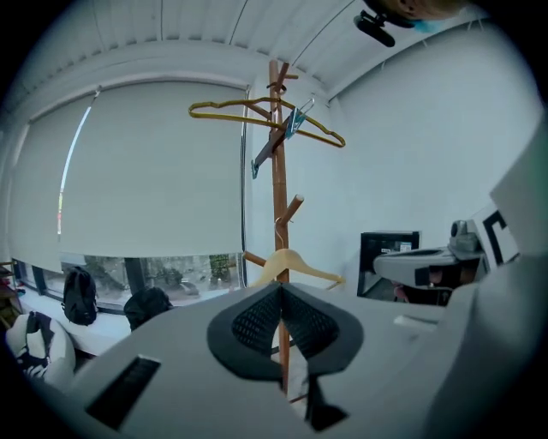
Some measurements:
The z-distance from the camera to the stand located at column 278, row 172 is 29.2 cm.
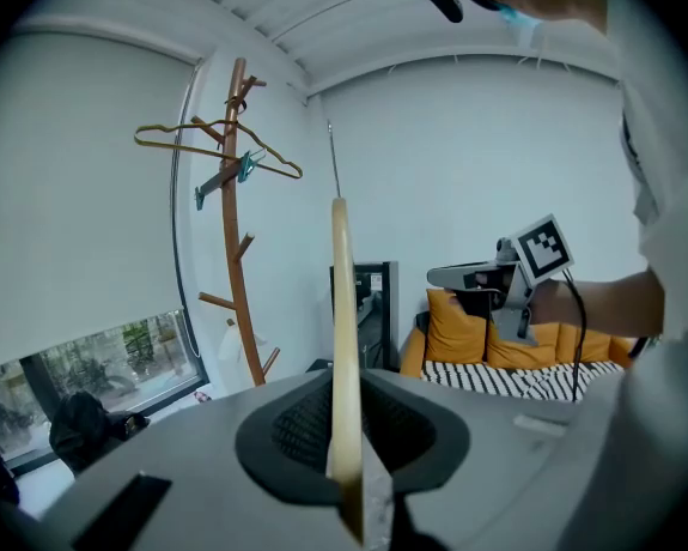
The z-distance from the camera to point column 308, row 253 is 149.0 cm.
